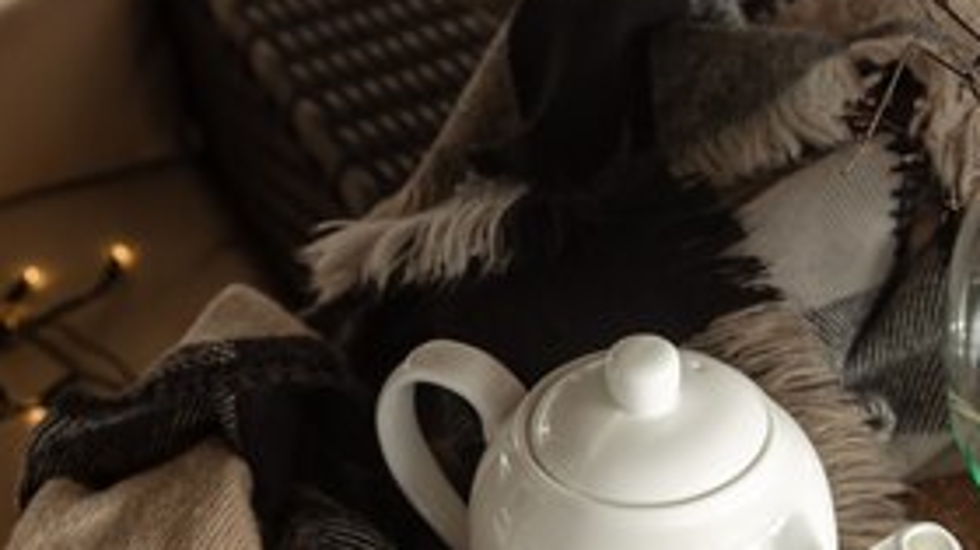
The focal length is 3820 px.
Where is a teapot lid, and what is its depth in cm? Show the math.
Position in the image: (649, 425)
Edge pixels: (530, 429), (768, 418)
Span in pixels = sqrt((768 - 530)**2 + (429 - 418)**2) = 238 px
Actual span ~ 6.6 cm
Depth = focal length * actual span / span in pixels = 3820 * 6.6 / 238 = 105.9 cm
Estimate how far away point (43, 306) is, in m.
1.511
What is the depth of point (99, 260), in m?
1.530
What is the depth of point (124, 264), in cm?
152.1
